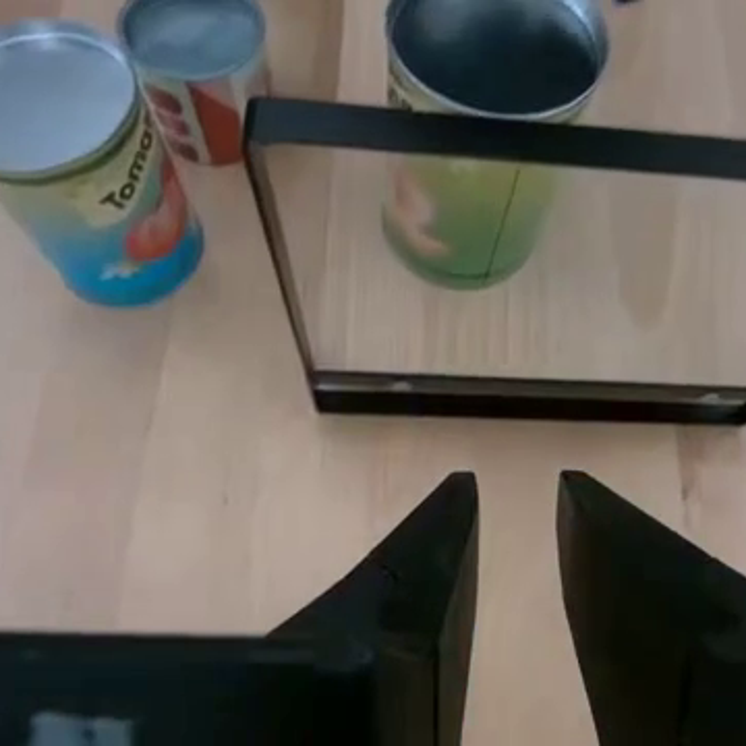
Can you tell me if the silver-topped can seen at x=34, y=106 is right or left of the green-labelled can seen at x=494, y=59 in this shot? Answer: left
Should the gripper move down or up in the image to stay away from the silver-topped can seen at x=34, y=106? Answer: down
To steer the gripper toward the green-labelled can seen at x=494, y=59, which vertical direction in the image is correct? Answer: up
